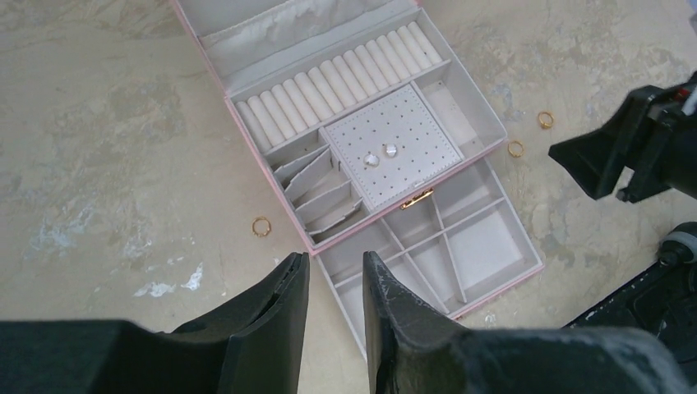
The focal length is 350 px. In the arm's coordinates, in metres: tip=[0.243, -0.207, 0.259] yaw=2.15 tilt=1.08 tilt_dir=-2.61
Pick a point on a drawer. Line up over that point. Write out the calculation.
Drawer: at (454, 246)
Going straight down, the gripper lands at: (324, 277)
Gap right in the picture ≈ 0.146 m
Gap up in the picture ≈ 0.036 m
Picture right, in the arm's axes = (cos(yaw), sin(yaw)) = (cos(2.15), sin(2.15)) = (-0.547, 0.837)
Picture up, in the arm's axes = (-sin(yaw), cos(yaw)) = (-0.837, -0.547)
Move = gap right · picture right + gap up · picture up = 0.146 · (-0.547, 0.837) + 0.036 · (-0.837, -0.547) = (-0.110, 0.103) m
Target = tip + move = (0.243, -0.207) + (-0.110, 0.103) = (0.133, -0.104) m
Distance to move = √((-0.110)² + 0.103²) = 0.151 m
Lined up before moving (within 0.02 m)? 0.151 ≥ 0.02, so no
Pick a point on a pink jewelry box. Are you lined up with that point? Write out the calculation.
Pink jewelry box: at (371, 126)
Going straight down, the gripper lands at: (324, 277)
Gap right in the picture ≈ 0.041 m
Gap up in the picture ≈ 0.143 m
Picture right, in the arm's axes = (cos(yaw), sin(yaw)) = (cos(2.15), sin(2.15)) = (-0.547, 0.837)
Picture up, in the arm's axes = (-sin(yaw), cos(yaw)) = (-0.837, -0.547)
Move = gap right · picture right + gap up · picture up = 0.041 · (-0.547, 0.837) + 0.143 · (-0.837, -0.547) = (-0.142, -0.044) m
Target = tip + move = (0.243, -0.207) + (-0.142, -0.044) = (0.101, -0.251) m
Distance to move = √((-0.142)² + (-0.044)²) = 0.149 m
Lined up (within 0.02 m)? 0.149 ≥ 0.02, so no
